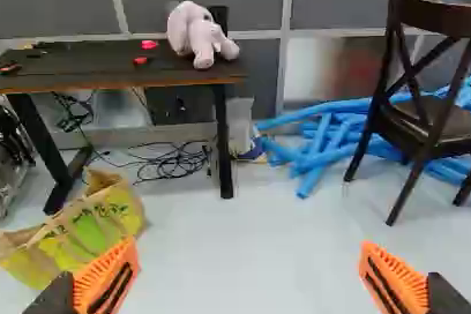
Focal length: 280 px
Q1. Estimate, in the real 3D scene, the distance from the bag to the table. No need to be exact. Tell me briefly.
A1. I'd say 25 inches.

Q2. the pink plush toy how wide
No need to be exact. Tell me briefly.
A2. Looks like 10 inches.

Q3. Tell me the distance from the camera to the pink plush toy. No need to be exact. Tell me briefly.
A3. 41 inches or so.

